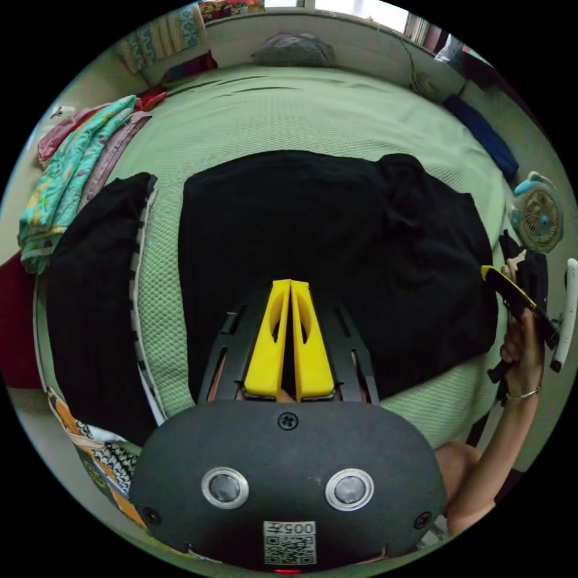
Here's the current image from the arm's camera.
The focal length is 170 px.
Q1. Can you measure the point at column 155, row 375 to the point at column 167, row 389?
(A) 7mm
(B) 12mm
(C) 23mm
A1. (C) 23mm

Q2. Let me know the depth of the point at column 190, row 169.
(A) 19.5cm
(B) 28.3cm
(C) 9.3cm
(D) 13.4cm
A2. (A) 19.5cm

